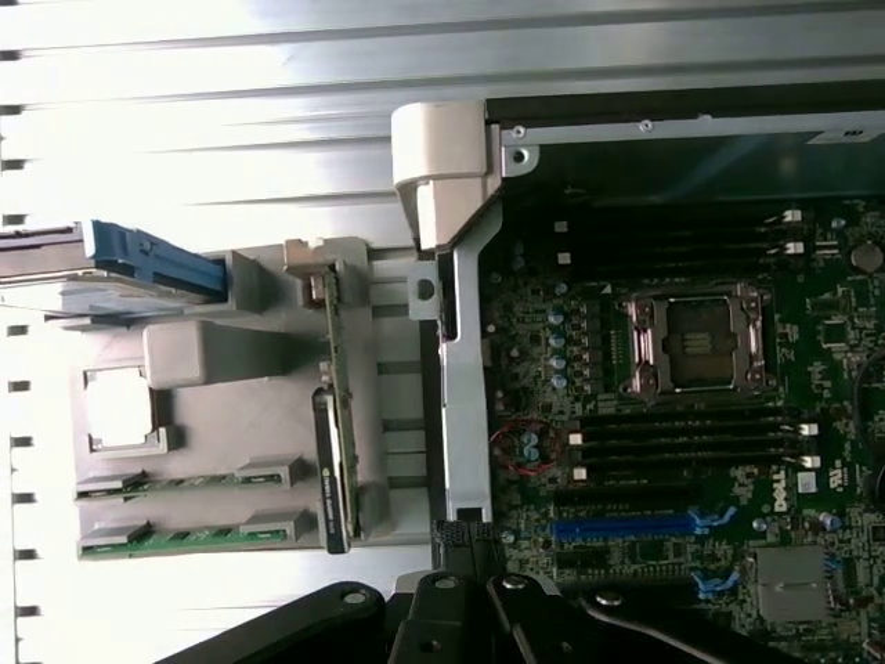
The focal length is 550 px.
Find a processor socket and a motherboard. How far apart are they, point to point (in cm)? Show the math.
Processor socket: at (696, 335), depth ≈ 35.4 cm
Motherboard: at (683, 358), depth ≈ 35.4 cm
Gap across the image ≈ 1.7 cm
Depth gap = 35.4 - 35.4 = 0.0 cm
Straight-line distance = √(gap across the image² + depth gap²) = √(1.7² + 0.0²) = 1.7 cm
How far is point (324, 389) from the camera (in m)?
0.312
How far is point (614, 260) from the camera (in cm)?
35.8
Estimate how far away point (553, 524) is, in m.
0.351
